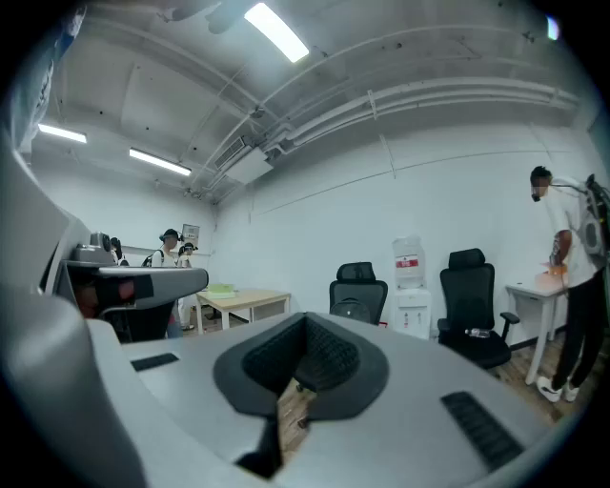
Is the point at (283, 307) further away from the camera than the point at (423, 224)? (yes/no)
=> Yes.
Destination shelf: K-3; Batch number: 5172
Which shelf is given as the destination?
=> Shelf K-3
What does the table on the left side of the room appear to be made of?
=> Light-coloured wood
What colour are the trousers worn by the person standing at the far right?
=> Black
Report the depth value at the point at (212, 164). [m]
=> Around 1.96 meters.
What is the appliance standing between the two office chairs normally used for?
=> It is normally used for dispensing drinking water.
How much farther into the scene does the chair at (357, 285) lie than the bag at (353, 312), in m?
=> Around 0.13 meters.
